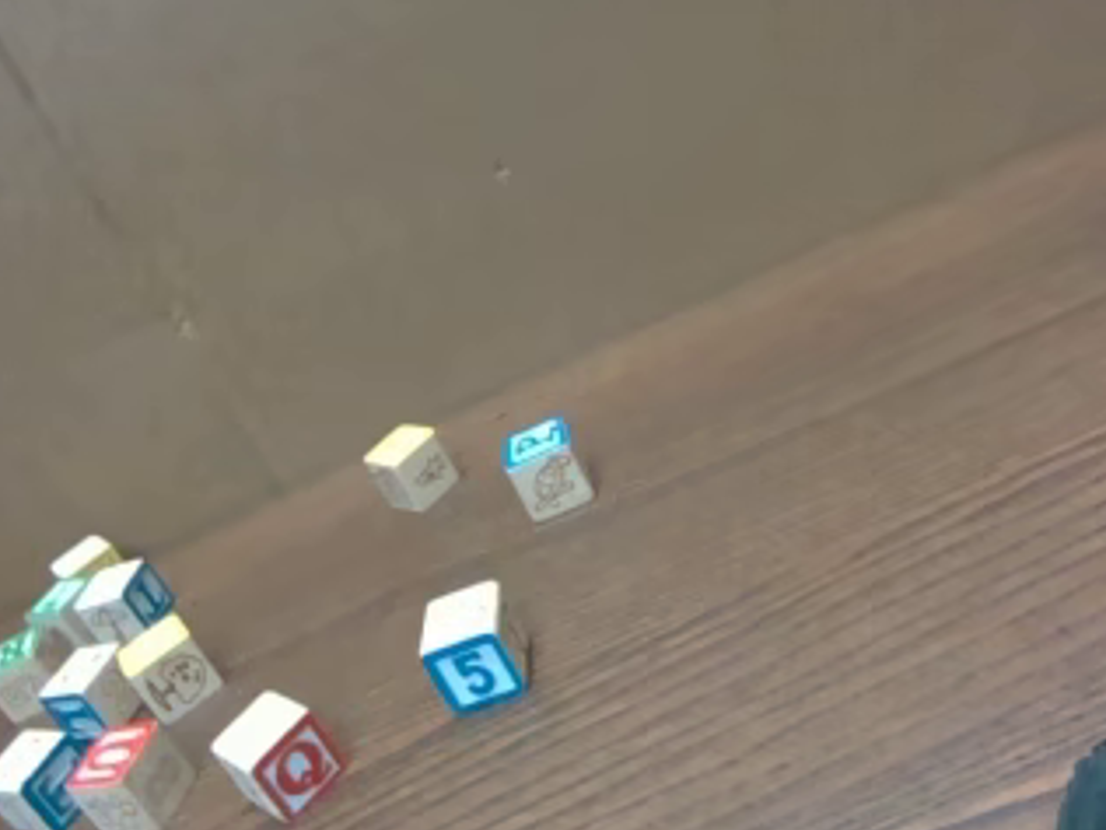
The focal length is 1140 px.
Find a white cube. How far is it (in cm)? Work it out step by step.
Pixel: (547, 474)
Opposite edges: (528, 427), (562, 512)
Apparent span = sqrt((562 - 528)^2 + (512 - 427)^2) = 92 px
Real span: about 4.0 cm
Distance = focal length * real span / apparent span = 1140 * 4.0 / 92 = 49.6 cm
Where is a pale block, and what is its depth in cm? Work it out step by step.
Pixel: (166, 663)
Opposite edges: (144, 636), (195, 707)
Apparent span = sqrt((195 - 144)^2 + (707 - 636)^2) = 87 px
Real span: about 3.8 cm
Distance = focal length * real span / apparent span = 1140 * 3.8 / 87 = 49.8 cm
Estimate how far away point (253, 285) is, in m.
0.61
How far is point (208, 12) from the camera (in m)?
0.55
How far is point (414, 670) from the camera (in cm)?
44.8
